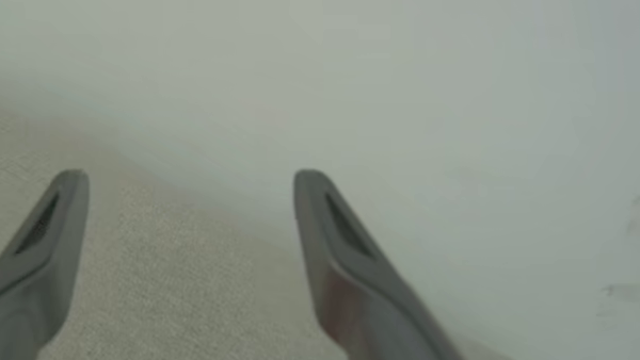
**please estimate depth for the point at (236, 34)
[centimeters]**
About 55.9 cm from the camera.

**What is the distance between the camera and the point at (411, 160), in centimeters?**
I'd say 60.2 cm.

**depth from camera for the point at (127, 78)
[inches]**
I'd estimate 23.5 in.

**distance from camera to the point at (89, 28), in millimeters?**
Depth: 574 mm.

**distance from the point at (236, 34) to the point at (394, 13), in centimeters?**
The distance is about 16.1 cm.

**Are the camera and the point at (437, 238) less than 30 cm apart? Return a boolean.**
False

